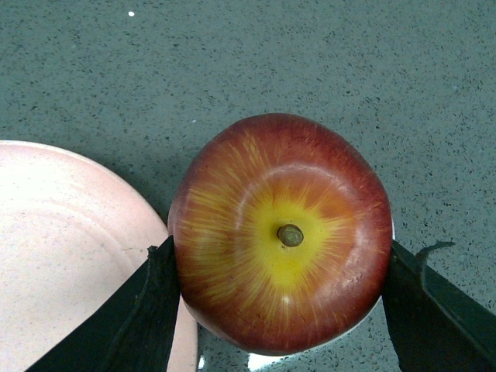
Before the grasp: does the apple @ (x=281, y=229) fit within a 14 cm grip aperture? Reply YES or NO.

YES

